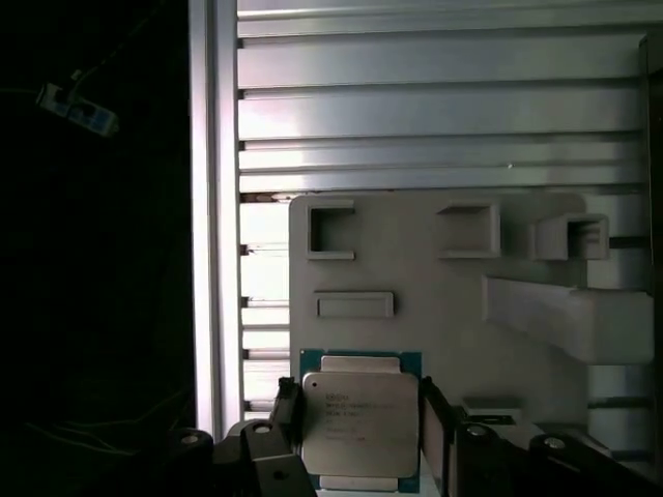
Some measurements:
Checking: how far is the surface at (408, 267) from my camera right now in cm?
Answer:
The camera is separated from the surface at (408, 267) by 30.1cm.
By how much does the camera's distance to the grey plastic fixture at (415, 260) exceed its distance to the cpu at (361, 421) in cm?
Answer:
The camera's distance to the grey plastic fixture at (415, 260) is greater than its distance to the cpu at (361, 421) by 15.2cm.
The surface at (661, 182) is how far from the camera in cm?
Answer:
From the viewpoint of this photo, the surface at (661, 182) is 28.1cm away.
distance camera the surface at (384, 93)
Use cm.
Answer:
Seen from the camera, the surface at (384, 93) lies at a depth of 30.9cm.
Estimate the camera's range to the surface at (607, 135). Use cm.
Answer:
The depth of the surface at (607, 135) is 30.1cm.
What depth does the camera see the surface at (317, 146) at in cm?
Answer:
The distance between the lens and the surface at (317, 146) is 31.2cm.
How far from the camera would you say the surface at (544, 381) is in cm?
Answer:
The estimated depth of the surface at (544, 381) from the camera is 29.8cm.
